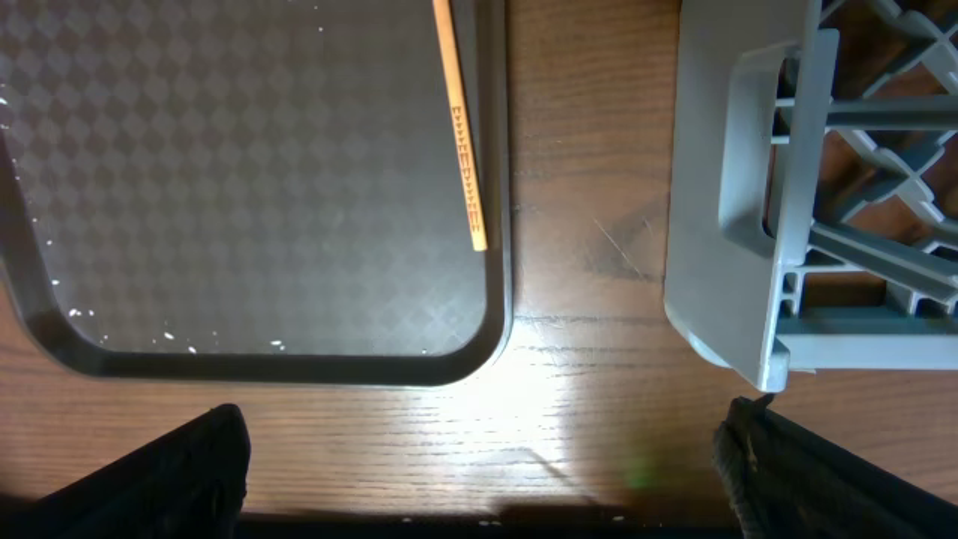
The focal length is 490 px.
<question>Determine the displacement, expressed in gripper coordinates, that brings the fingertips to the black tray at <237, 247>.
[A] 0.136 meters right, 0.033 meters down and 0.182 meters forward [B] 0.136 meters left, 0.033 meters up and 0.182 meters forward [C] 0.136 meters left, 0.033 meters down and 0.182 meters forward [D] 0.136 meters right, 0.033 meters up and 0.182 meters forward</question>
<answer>[C]</answer>
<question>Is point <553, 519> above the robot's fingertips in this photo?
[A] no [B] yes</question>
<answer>[A]</answer>
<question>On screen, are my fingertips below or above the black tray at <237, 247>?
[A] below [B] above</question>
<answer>[A]</answer>
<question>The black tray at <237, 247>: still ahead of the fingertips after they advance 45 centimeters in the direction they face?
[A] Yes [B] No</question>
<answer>[B]</answer>
